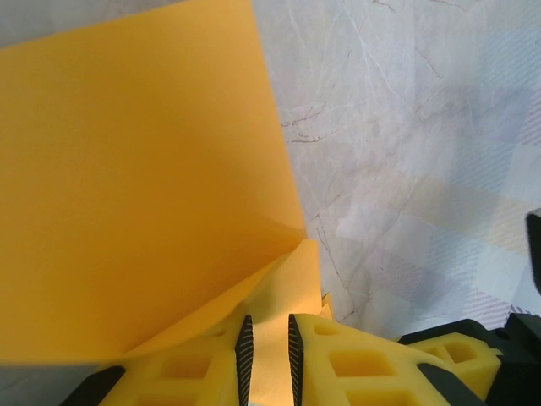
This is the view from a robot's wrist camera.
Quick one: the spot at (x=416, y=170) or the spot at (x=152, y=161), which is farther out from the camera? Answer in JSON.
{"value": "spot at (x=416, y=170)"}
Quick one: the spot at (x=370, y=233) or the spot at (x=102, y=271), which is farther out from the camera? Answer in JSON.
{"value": "spot at (x=370, y=233)"}
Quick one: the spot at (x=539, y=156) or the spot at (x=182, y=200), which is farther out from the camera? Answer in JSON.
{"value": "spot at (x=539, y=156)"}
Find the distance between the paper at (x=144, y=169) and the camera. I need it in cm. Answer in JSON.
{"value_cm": 6.1}
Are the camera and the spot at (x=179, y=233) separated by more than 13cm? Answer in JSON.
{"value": false}
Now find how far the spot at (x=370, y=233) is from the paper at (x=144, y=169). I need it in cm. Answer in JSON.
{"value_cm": 9.3}
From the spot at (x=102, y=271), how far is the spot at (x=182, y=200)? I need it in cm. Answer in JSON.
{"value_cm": 2.0}
